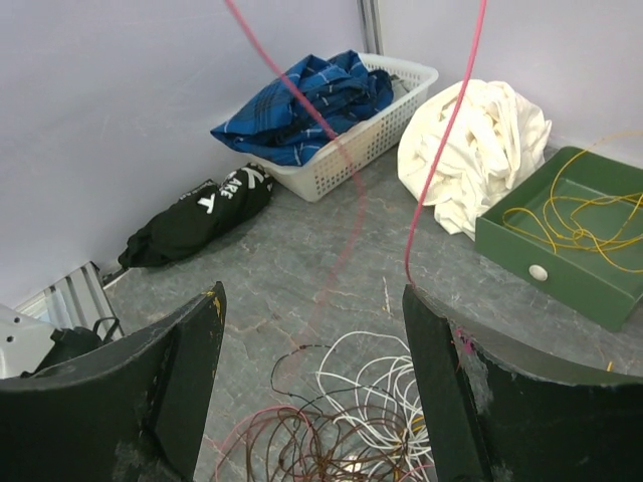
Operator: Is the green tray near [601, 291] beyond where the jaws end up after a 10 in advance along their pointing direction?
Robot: no
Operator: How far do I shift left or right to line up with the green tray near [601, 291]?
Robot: Estimate: 11.6 in right.
